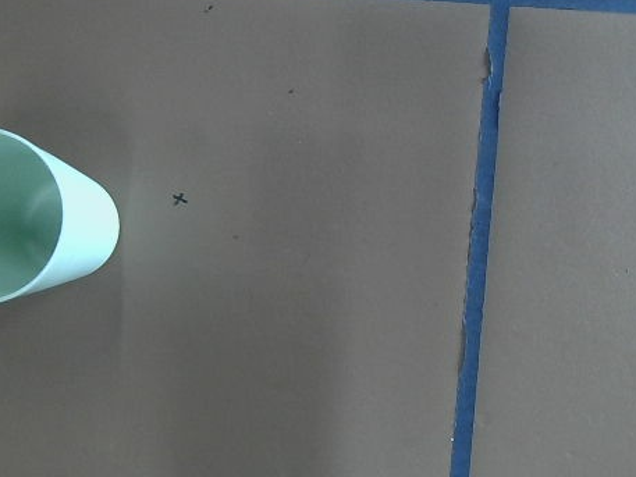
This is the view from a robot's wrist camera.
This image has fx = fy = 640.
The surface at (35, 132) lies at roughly 0.37 m from the camera.
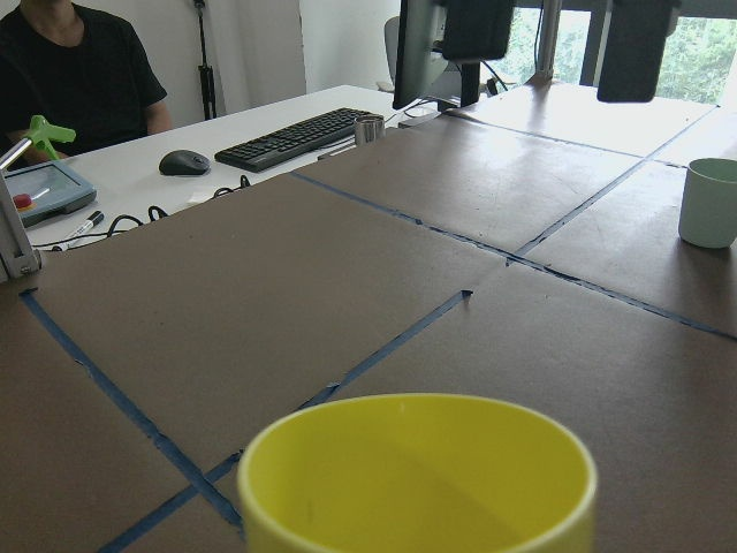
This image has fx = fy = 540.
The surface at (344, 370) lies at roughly 0.45 m from the camera.
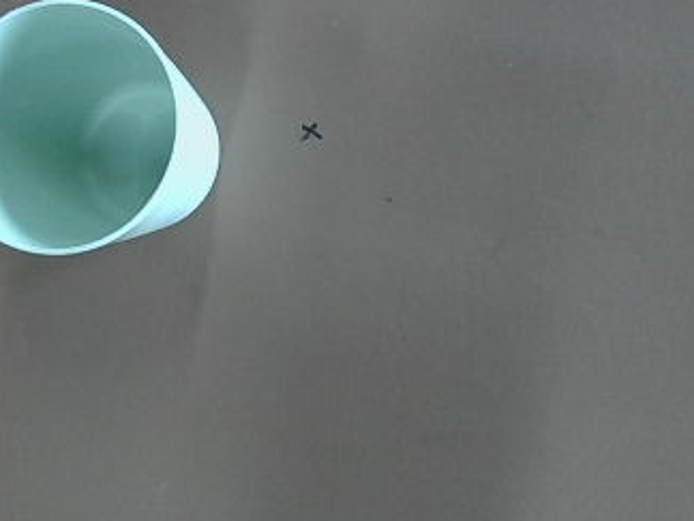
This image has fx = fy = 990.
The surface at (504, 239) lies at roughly 0.35 m from the camera.
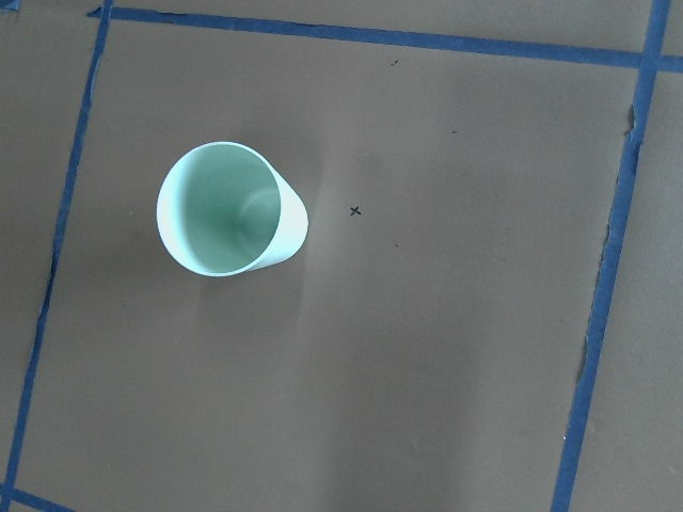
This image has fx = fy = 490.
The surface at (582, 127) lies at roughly 0.31 m from the camera.
